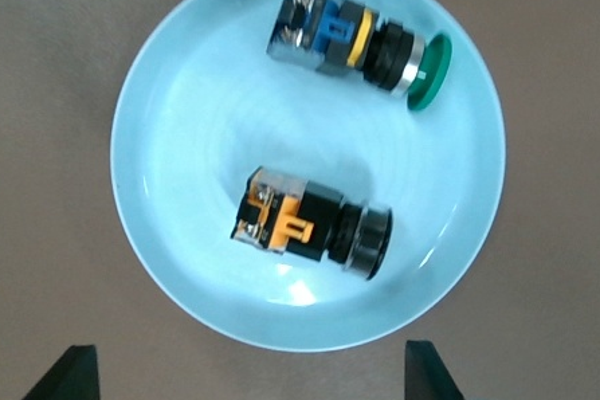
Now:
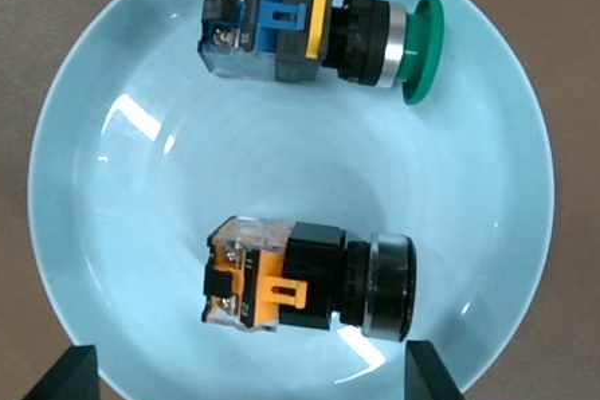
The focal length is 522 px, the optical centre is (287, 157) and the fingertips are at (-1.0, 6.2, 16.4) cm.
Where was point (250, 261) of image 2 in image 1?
[276, 201]
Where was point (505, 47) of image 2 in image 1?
[490, 85]
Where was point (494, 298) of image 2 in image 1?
[439, 266]
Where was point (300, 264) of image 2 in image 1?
[310, 211]
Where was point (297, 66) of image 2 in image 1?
[337, 66]
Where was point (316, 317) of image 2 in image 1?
[313, 251]
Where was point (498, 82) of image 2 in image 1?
[479, 109]
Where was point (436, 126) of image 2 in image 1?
[426, 132]
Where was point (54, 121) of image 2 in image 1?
[142, 68]
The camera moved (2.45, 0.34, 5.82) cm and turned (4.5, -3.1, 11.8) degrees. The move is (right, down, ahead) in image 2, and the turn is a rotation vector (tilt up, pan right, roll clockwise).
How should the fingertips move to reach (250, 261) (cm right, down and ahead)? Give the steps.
In image 1: (276, 201)
Lens distortion: small
Corrected for the turn = (276, 201) rotated by (-4.5, 3.1, -11.8) degrees = (318, 241)
Disparity in x = 318 - 250 = 68 px
Pixels from centre = 318 - 287 = 31 px
Depth = (focal length * move right - pixels from centre * move ahead) / disparity = (522 * 2.45 - 31 * 5.82) / 68 = (1278.9 - 180.42) / 68 = 1098.48 / 68 = 16.2 cm
Right of the camera = (x - centre x) * depth / focal length = (250 - 287) * 16.2 / 522 = -1.1 cm
Down from the camera = (y - centre y) * depth / focal length = (261 - 157) * 16.2 / 522 = 3.2 cm
From the fingertips = (right, down, depth) - fingertips = (-1.1, 3.2, 16.2) - (-1.0, 6.2, 16.4) = (-0.1, -3.0, -0.2) cm
Is that point where the fingertips would close? no
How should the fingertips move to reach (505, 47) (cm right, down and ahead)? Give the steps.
In image 1: (490, 85)
Lens distortion: small
Corrected for the turn = (490, 85) rotated by (-4.5, 3.1, -11.8) degrees = (505, 82)
Disparity in y = 82 - 47 = 35 px
Pixels from centre = 82 - 157 = -75 px
Depth = (focal length * move down - pixels from centre * move ahead) / disparity = (522 * 0.34 - (-75) * 5.82) / 35 = (177.48 - (-436.5)) / 35 = 613.98 / 35 = 17.5 cm
Right of the camera = (x - centre x) * depth / focal length = (505 - 287) * 17.5 / 522 = 7.3 cm
Down from the camera = (y - centre y) * depth / focal length = (47 - 157) * 17.5 / 522 = -3.7 cm
From the fingertips = (right, down, depth) - fingertips = (7.3, -3.7, 17.5) - (-1.0, 6.2, 16.4) = (8.3, -9.9, 1.1) cm
Is that point where the fingertips would close? no
